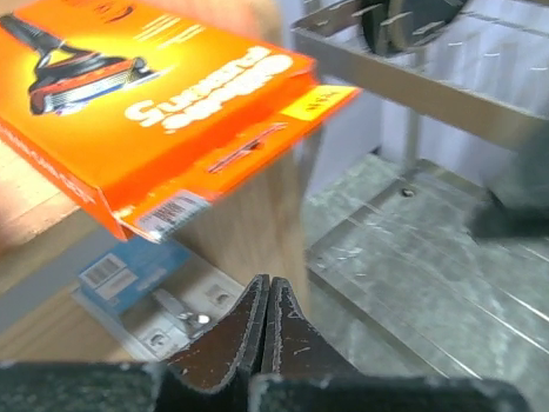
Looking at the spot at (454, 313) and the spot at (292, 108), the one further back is the spot at (454, 313).
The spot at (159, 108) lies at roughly 172 mm from the camera.
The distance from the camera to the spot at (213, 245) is 394 mm.
